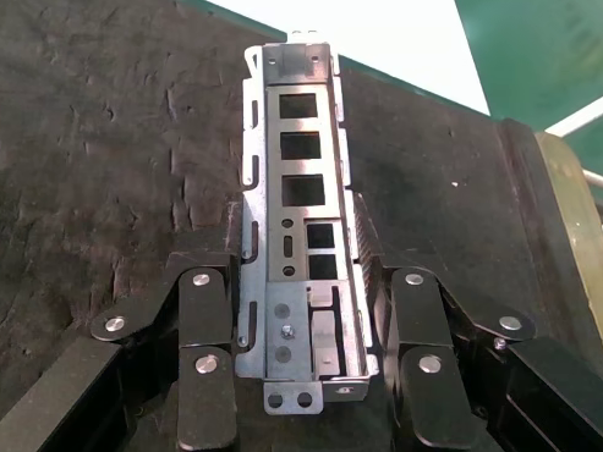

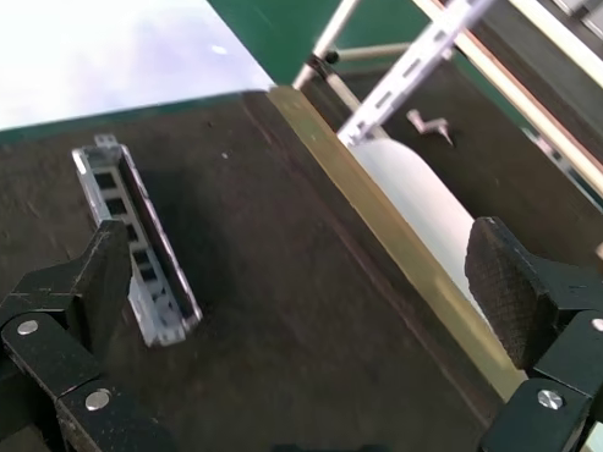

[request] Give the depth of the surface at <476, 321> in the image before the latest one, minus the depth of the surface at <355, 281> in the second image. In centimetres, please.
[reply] -28.9 cm
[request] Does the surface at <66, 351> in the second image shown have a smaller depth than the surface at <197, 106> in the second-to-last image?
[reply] yep
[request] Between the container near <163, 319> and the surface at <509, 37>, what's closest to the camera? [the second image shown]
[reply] the container near <163, 319>
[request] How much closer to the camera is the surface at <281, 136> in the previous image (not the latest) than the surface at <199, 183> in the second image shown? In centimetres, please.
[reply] 20.3 cm
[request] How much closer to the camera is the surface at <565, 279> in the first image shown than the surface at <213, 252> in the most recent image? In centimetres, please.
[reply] 6.9 cm
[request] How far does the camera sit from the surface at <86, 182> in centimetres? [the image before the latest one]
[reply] 15.4 cm
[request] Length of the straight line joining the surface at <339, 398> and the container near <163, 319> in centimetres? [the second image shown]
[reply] 12.7 cm
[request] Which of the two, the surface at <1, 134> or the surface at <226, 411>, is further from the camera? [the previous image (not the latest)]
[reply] the surface at <1, 134>
